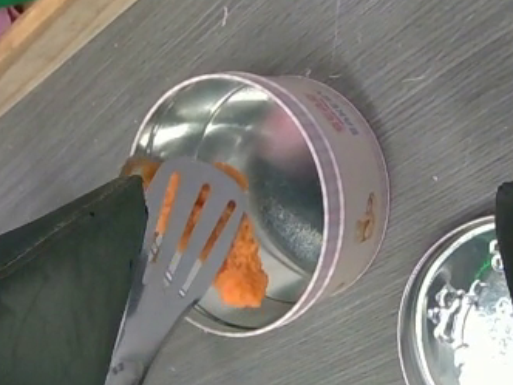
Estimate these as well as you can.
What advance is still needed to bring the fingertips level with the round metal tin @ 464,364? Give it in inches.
about 0.8 in
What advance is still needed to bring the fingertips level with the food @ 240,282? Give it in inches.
about 1.2 in
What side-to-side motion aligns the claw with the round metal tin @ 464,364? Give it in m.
0.073 m right
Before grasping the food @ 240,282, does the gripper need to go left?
yes
